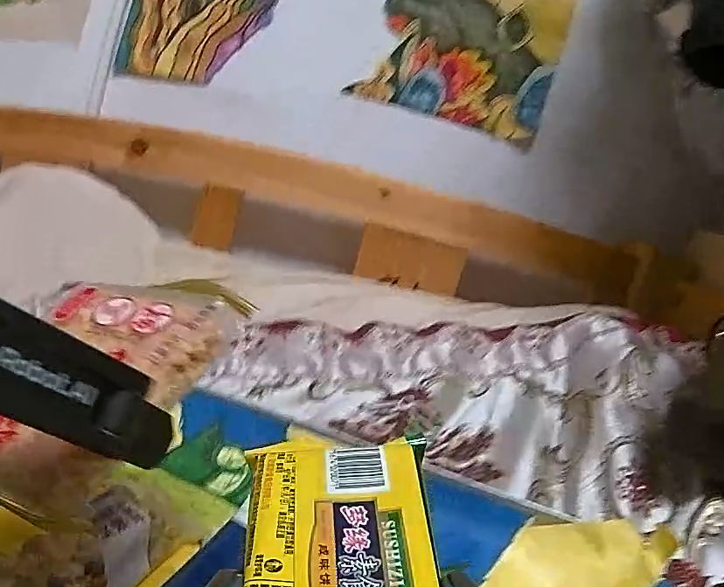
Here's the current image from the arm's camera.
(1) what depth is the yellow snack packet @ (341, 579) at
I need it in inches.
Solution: It's 5.3 in away.
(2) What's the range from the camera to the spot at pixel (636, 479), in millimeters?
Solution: Roughly 417 mm from the viewpoint.
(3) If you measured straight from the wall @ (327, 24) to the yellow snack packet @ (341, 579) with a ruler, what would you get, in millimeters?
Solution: 747 mm
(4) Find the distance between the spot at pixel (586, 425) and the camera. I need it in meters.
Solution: Depth: 0.474 m.
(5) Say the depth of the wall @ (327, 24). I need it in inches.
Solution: The wall @ (327, 24) sits about 30.1 in away.
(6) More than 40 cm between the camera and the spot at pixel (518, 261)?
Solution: yes
